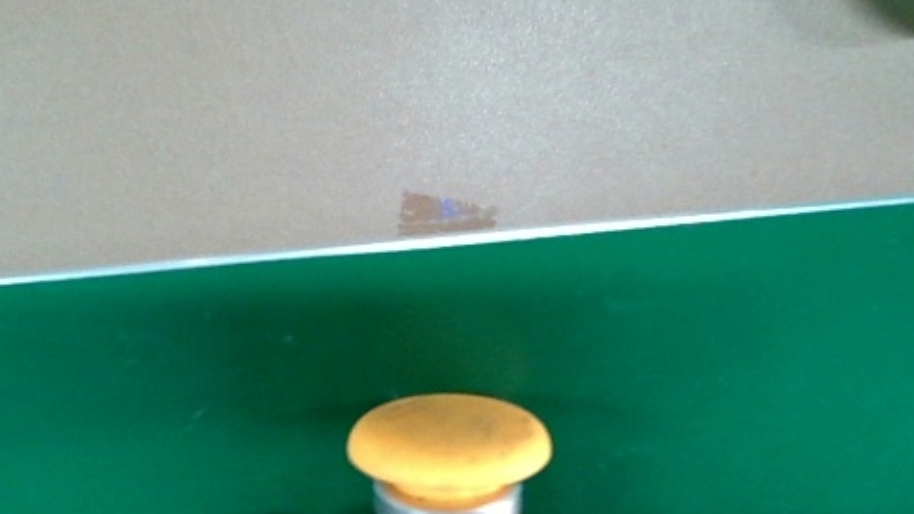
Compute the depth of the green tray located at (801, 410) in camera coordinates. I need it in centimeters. 16 centimeters from the camera.
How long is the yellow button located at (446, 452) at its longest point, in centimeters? I'd put the yellow button located at (446, 452) at 4 centimeters.
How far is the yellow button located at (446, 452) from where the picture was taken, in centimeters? 13 centimeters, roughly.
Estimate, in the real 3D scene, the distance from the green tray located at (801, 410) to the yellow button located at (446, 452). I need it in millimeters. About 80 millimeters.
